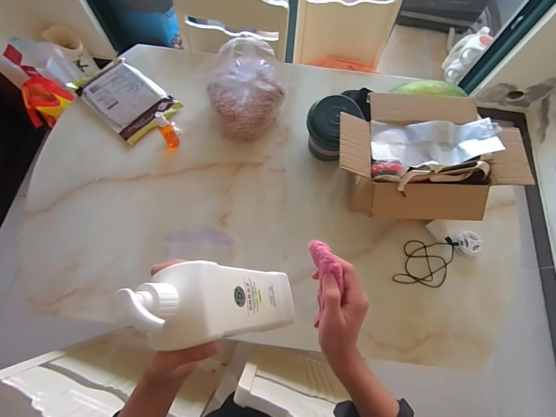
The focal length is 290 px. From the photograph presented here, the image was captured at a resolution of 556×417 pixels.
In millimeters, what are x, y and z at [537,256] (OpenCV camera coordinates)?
(1464, 272, 1616)

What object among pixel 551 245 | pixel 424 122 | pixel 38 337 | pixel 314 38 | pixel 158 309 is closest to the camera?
pixel 158 309

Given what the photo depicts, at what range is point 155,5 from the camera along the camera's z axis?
5.695 feet

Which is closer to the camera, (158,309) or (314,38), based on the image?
(158,309)

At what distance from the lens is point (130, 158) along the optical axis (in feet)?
2.640

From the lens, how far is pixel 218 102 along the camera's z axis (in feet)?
2.561

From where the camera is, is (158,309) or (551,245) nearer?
(158,309)

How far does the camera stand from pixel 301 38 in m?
1.151

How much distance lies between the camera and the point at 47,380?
57.2 centimetres

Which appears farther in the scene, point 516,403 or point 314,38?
point 516,403

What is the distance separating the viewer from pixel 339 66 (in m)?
1.234

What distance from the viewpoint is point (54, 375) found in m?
0.590

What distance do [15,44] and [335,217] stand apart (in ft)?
5.733

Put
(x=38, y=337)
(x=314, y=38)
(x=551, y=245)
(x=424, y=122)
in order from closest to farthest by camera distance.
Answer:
(x=424, y=122) < (x=314, y=38) < (x=38, y=337) < (x=551, y=245)

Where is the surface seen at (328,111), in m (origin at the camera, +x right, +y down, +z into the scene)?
(0.126, -0.245, 0.721)

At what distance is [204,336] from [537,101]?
2.282m

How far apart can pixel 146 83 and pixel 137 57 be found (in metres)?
0.133

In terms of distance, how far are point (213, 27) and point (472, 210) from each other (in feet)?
3.134

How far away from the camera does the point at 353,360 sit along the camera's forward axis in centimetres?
37.1

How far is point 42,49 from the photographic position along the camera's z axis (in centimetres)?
148.6

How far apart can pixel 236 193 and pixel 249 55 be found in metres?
0.348

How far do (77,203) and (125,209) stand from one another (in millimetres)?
127

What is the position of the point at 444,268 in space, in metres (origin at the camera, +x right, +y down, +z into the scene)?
(0.421, 0.151, 0.722)
